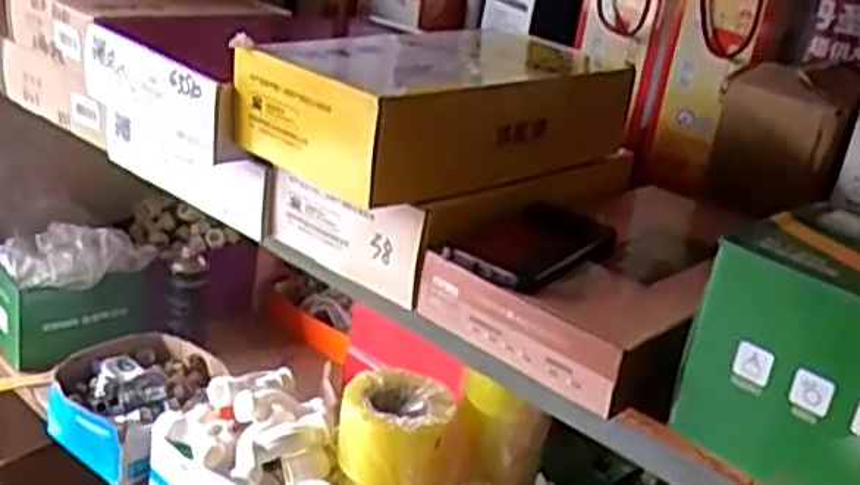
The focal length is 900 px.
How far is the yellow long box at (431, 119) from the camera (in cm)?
78.4
